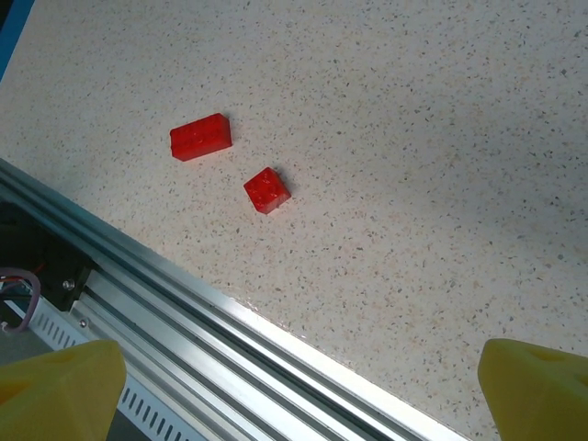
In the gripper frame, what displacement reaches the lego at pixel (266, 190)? 2.9 centimetres left, 4.8 centimetres down, 24.7 centimetres forward
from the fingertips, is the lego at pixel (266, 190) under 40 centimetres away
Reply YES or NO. YES
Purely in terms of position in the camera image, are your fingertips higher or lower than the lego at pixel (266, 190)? lower
